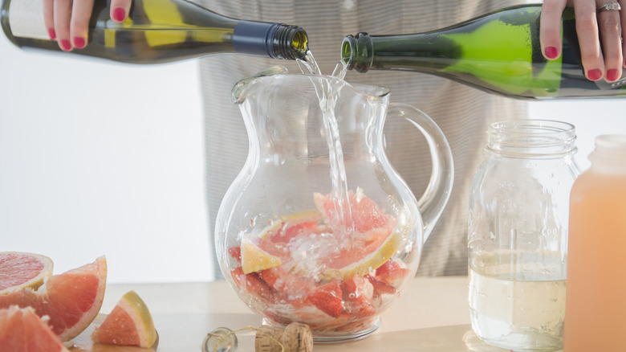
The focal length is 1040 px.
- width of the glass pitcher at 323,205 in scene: 179 mm
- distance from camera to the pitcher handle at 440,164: 886 mm
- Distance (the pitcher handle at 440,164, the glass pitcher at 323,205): 119 mm
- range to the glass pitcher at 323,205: 830 mm
